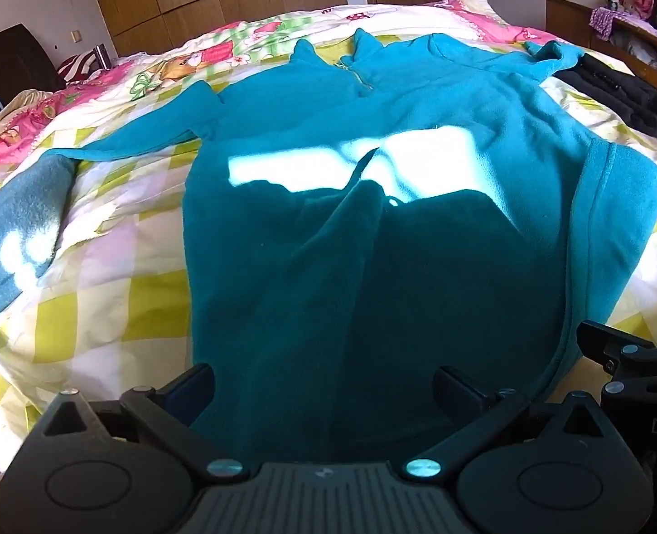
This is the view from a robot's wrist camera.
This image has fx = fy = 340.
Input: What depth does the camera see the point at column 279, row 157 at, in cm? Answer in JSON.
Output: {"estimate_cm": 28.1}
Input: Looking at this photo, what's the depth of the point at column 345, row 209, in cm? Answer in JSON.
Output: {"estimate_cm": 19.6}
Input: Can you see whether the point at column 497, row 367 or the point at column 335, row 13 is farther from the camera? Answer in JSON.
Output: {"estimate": "point at column 335, row 13"}
